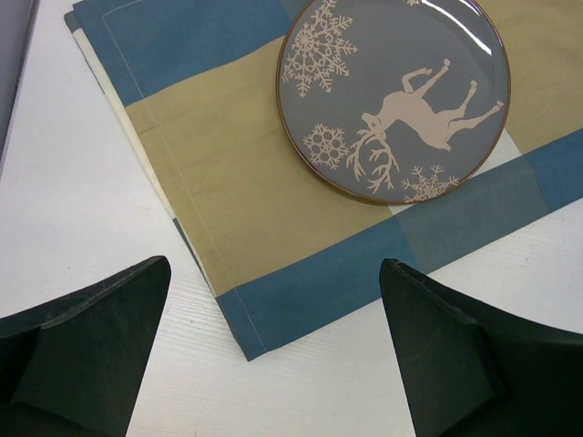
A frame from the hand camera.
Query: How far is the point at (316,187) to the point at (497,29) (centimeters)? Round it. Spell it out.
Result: twenty-three centimetres
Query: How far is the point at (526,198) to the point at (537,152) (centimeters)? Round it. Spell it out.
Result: five centimetres
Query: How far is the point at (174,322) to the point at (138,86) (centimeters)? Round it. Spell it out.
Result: twenty-two centimetres
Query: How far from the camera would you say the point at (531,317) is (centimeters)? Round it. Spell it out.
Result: thirty-four centimetres
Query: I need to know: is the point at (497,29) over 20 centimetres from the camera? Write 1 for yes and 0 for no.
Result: 1
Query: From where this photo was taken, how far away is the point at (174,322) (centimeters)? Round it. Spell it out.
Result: thirty-three centimetres
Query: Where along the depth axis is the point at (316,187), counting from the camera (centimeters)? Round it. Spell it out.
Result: thirty-three centimetres
